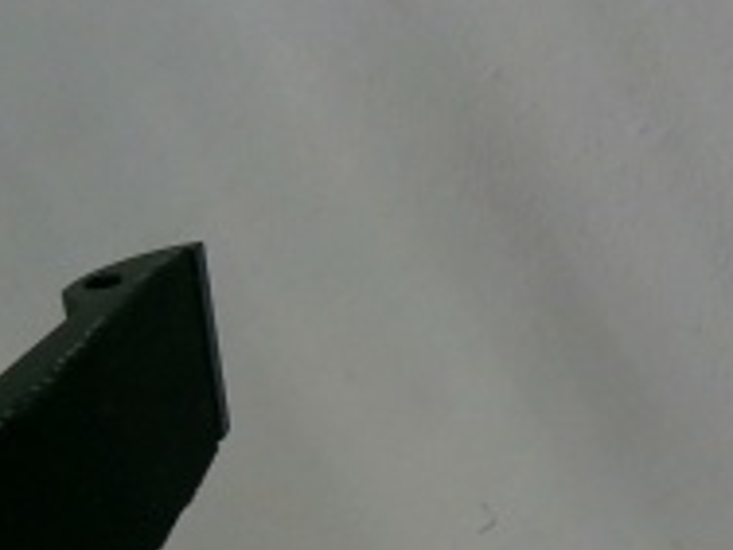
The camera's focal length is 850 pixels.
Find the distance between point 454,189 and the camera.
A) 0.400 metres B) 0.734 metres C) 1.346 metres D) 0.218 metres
D) 0.218 metres

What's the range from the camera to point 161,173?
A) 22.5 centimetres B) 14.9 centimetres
A) 22.5 centimetres

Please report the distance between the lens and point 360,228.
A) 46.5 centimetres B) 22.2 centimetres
B) 22.2 centimetres

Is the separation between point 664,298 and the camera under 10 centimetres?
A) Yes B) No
B) No

